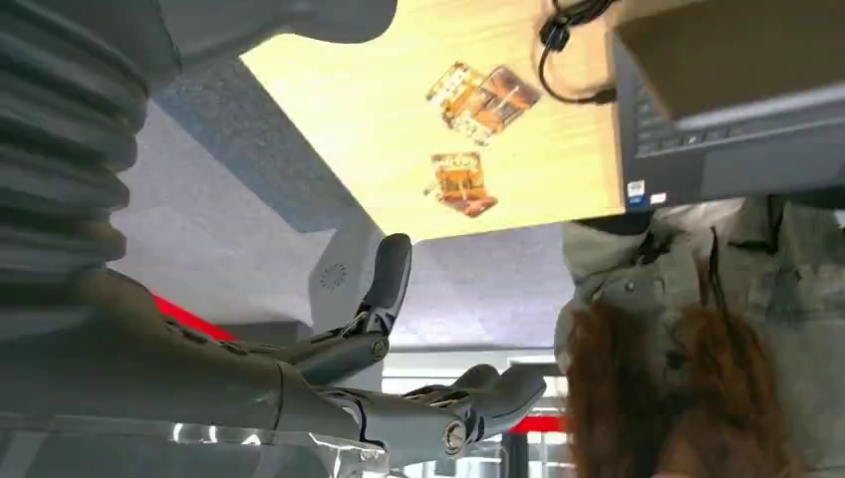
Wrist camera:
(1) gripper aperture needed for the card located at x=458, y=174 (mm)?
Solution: 62 mm.
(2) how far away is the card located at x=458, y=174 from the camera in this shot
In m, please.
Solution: 0.512 m.
